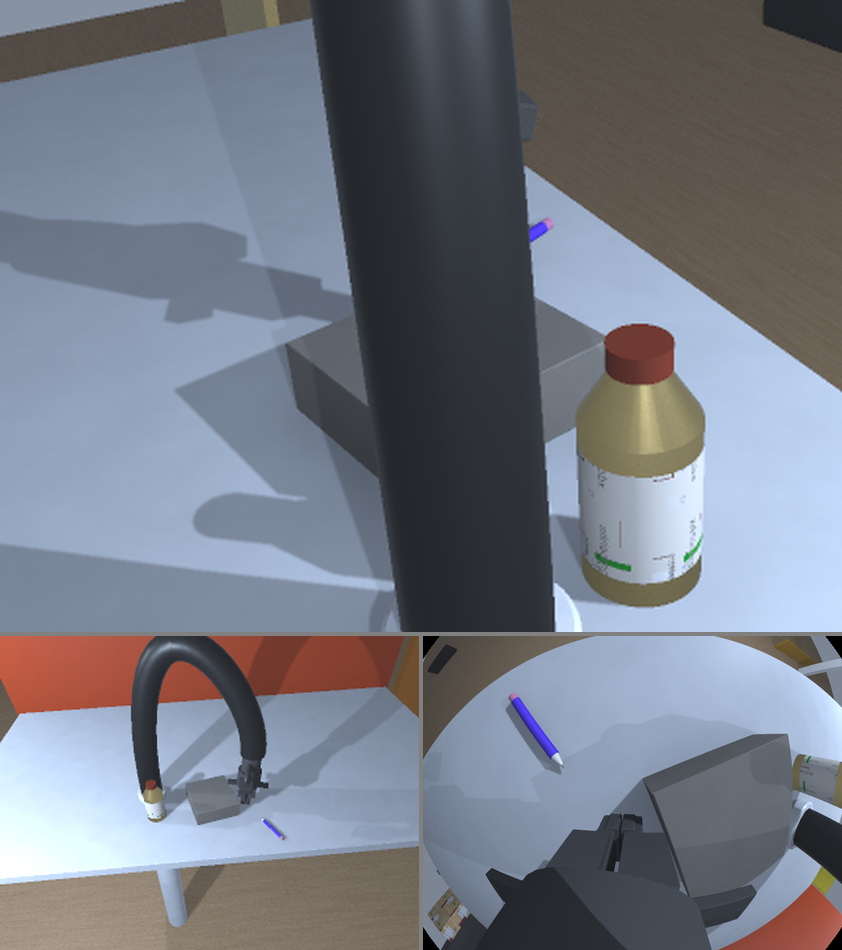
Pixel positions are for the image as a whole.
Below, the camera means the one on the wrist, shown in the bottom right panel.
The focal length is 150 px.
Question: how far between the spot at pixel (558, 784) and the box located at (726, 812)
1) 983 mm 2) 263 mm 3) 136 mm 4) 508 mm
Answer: 3

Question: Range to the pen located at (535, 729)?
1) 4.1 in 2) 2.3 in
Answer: 1

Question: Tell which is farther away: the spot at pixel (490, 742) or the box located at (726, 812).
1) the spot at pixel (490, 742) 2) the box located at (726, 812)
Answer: 1

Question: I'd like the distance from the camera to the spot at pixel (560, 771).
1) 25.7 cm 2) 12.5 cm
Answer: 2

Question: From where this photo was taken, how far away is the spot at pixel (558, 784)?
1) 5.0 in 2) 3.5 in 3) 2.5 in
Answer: 1

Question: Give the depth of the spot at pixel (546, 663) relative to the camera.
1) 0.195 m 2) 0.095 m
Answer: 2

